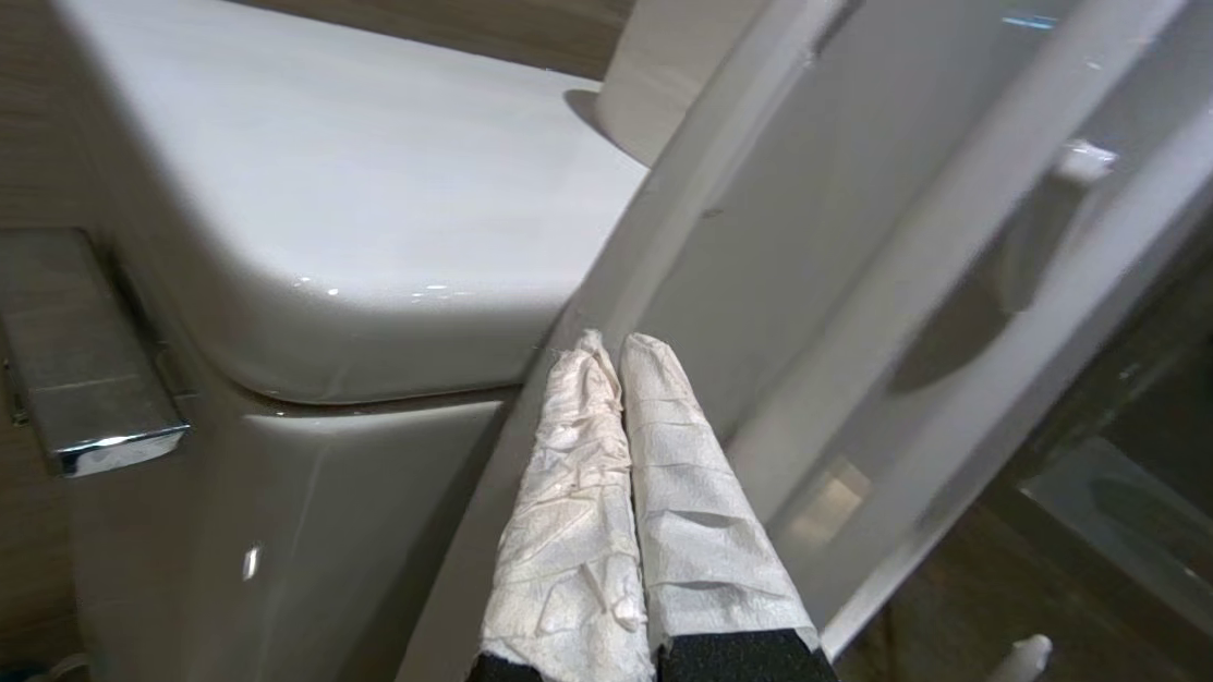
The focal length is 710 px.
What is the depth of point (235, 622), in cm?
18.7
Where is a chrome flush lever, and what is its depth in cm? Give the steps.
Position in the image: (76, 350)
Endpoints: (9, 375), (130, 313)
Apparent size = √((130 - 9)² + (375 - 313)²) = 136 px
Actual size ≈ 2.9 cm
Depth = focal length · actual size / apparent size = 710 · 2.9 / 136 = 15.1 cm
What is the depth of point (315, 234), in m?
0.145
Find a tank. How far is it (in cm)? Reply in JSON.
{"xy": [339, 218], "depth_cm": 15.3}
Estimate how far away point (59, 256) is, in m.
0.176
